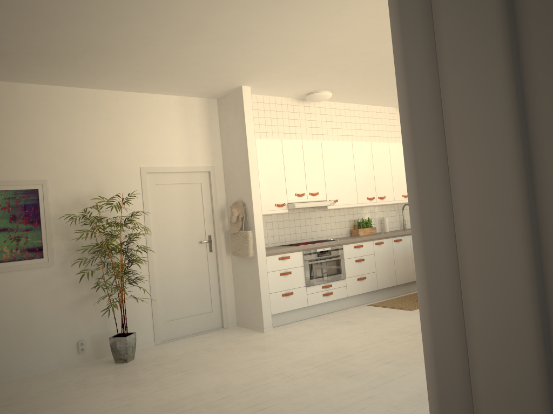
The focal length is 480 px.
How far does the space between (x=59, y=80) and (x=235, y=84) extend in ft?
6.14

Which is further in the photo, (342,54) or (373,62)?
(373,62)

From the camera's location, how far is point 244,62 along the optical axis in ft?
15.8

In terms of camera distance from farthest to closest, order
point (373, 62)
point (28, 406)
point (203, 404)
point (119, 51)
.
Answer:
point (373, 62) → point (119, 51) → point (28, 406) → point (203, 404)

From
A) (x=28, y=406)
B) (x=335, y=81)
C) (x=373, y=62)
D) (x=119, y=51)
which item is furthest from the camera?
(x=335, y=81)

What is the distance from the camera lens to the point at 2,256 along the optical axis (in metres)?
4.59

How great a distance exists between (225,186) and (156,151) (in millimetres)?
973

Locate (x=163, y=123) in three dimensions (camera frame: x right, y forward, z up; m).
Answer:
(-1.34, 5.68, 0.95)

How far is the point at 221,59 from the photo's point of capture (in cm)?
467

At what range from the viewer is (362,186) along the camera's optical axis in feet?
23.2

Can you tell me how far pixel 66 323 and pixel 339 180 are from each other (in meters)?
3.91

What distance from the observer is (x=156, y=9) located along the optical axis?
349 cm

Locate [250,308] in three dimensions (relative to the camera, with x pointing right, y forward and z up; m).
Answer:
(-0.31, 5.75, -1.27)

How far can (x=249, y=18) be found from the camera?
378 cm

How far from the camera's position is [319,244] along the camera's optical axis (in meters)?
6.16

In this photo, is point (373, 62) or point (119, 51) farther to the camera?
point (373, 62)

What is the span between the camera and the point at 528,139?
434mm

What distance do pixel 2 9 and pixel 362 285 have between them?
514 cm

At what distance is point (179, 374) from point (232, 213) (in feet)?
6.79

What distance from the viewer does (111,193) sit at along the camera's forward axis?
5255 millimetres

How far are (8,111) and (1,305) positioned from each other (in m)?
1.90

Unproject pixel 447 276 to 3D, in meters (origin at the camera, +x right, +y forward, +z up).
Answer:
(0.21, 0.58, -0.09)
